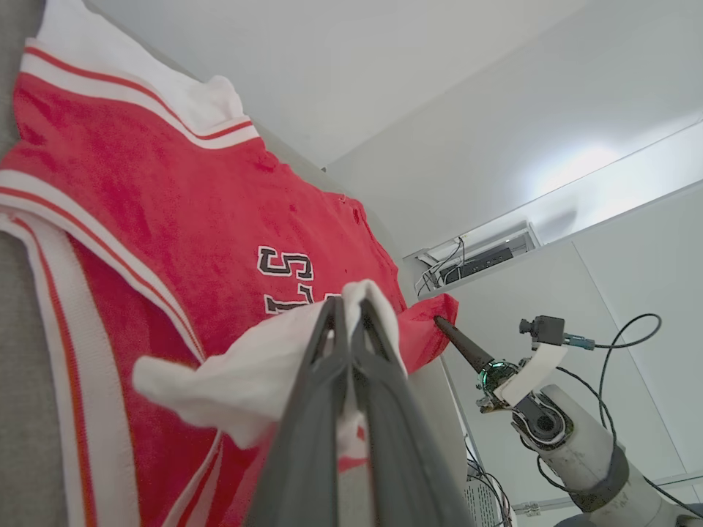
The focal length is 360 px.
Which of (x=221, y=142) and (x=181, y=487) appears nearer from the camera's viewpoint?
(x=181, y=487)

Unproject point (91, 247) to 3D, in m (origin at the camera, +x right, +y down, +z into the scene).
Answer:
(-0.112, -0.007, 0.153)

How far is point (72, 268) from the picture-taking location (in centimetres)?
14.7

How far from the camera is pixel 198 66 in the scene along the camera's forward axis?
448 millimetres

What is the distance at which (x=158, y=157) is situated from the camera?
8.12 inches

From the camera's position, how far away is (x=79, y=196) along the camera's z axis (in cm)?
16.0

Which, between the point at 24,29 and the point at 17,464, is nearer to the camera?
the point at 17,464

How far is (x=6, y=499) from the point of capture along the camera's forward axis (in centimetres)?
10.6

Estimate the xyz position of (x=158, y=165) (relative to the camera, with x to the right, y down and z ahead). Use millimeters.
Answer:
(-110, -57, 204)

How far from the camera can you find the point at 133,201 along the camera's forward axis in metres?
0.184

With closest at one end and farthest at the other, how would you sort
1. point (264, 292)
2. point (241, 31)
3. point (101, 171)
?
point (101, 171) → point (264, 292) → point (241, 31)

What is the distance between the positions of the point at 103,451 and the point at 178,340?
2.14 inches

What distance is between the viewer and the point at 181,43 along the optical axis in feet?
1.360

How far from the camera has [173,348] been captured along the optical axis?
171 millimetres

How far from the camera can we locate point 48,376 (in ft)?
0.418

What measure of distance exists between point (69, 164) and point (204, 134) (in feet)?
0.358

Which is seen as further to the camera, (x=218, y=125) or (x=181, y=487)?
(x=218, y=125)

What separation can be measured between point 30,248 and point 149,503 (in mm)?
109

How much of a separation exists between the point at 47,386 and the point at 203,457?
0.069 meters

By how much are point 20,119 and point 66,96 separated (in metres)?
0.029

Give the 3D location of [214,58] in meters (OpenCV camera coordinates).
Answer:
(-0.173, -0.260, 0.448)

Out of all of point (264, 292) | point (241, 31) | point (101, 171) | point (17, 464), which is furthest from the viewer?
point (241, 31)
